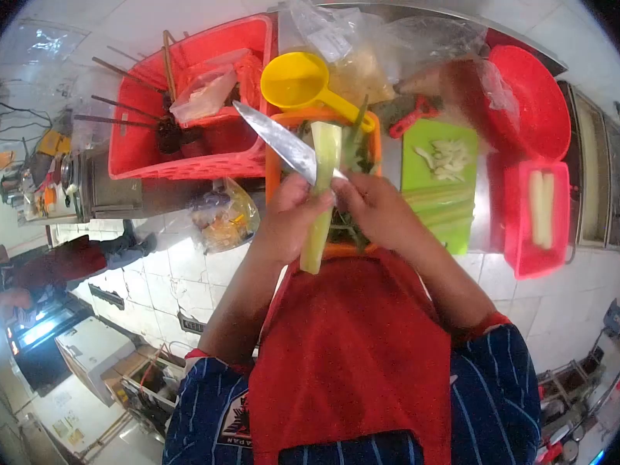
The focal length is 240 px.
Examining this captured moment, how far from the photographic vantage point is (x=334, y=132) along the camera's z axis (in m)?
0.27

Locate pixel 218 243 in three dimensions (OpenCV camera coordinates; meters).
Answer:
(-0.444, 0.051, 1.092)

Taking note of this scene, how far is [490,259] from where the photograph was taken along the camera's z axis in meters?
1.29

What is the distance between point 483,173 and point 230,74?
78.3 cm

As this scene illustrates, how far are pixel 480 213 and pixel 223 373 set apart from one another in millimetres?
651

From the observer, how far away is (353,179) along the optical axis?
29.6cm

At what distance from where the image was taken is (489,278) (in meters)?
1.28

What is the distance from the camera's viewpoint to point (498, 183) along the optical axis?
0.47 m

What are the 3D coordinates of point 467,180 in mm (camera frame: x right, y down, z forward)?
(390, -133, 487)

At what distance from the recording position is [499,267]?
1271 mm

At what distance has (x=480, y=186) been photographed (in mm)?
484

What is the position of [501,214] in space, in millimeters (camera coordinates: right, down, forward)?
(510, -53, 478)

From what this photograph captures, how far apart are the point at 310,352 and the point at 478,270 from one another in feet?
5.11

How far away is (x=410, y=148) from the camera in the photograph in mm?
498

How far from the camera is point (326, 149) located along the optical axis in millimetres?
276

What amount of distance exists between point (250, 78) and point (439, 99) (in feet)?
1.67
